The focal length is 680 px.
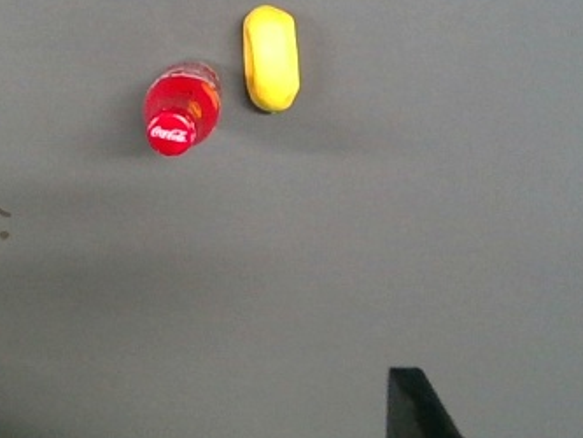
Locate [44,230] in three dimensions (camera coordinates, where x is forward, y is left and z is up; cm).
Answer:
(58.3, 21.8, -1.0)

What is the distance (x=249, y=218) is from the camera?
595mm

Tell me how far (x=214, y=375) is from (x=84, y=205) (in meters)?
0.200

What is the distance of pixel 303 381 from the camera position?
0.650 metres

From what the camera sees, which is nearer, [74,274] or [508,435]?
[74,274]

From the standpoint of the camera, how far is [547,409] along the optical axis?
681mm

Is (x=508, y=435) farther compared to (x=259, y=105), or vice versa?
(x=508, y=435)

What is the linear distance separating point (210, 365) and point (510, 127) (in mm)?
341

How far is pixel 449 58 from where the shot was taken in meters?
0.565

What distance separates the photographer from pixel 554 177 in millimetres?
607

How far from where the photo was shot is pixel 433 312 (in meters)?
0.638

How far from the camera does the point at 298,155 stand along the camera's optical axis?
580mm

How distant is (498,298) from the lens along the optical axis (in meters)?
0.640

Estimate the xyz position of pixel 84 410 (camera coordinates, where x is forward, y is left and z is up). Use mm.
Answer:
(643, 196, -181)

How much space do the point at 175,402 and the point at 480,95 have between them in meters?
0.391

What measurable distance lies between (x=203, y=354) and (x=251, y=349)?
44 millimetres

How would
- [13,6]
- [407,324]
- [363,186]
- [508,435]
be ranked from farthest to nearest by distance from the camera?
1. [508,435]
2. [407,324]
3. [363,186]
4. [13,6]

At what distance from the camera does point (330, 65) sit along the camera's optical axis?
1.831 ft

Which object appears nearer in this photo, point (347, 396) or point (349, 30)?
point (349, 30)

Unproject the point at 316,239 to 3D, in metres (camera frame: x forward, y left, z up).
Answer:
(0.606, -0.020, -0.017)

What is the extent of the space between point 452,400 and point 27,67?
1.610 ft

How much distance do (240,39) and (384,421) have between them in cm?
38.2

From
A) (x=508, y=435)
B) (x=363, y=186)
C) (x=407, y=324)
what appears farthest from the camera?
(x=508, y=435)
